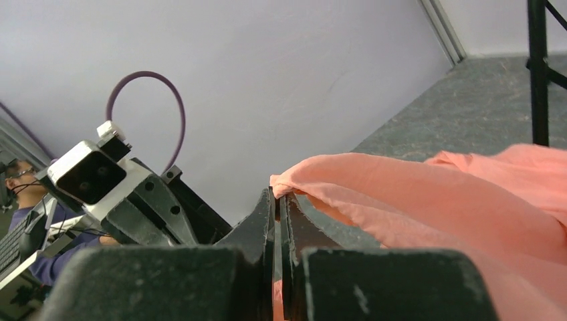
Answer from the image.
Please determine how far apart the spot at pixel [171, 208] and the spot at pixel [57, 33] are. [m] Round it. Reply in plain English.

Somewhere around 0.68 metres.

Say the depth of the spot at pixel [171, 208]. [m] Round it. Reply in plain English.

About 0.24 metres.

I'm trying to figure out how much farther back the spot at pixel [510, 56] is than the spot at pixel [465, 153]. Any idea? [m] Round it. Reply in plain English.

0.12 metres farther.

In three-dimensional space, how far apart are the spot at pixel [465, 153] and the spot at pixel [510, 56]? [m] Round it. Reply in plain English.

Best guess: 0.29 metres.

